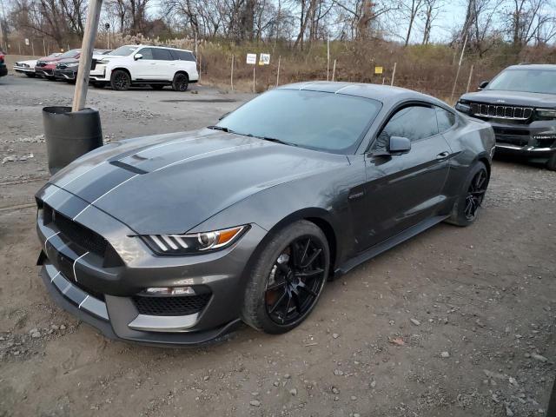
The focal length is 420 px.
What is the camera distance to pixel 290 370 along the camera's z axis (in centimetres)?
247

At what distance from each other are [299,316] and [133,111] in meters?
10.0

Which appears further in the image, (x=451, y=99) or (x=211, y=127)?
(x=451, y=99)

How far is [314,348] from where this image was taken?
266 cm

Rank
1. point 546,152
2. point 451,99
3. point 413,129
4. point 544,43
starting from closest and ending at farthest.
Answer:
point 413,129 < point 546,152 < point 451,99 < point 544,43

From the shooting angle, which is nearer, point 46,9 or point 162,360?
point 162,360

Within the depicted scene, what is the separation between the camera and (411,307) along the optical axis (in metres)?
3.19

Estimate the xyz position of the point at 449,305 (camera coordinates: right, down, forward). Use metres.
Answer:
(1.32, 0.74, 3.25)

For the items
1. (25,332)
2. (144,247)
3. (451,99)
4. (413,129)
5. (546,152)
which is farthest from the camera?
(451,99)

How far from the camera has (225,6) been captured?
3938 cm

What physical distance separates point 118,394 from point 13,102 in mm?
11974

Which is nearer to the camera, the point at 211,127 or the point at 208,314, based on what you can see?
the point at 208,314

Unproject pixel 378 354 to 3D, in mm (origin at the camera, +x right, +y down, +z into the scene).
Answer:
(629, 912, 2656)

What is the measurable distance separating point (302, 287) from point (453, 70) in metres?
22.2

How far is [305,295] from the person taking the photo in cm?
287

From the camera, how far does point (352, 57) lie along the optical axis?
2572 centimetres

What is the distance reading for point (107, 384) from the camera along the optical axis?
228 centimetres

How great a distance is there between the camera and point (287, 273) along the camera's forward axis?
2.64 metres

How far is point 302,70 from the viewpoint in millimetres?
25625

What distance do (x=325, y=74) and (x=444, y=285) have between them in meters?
23.6

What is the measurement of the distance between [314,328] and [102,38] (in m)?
38.4

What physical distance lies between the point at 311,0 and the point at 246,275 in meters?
36.3

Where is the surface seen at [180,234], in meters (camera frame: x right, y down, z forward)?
(-0.51, 0.13, 2.21)
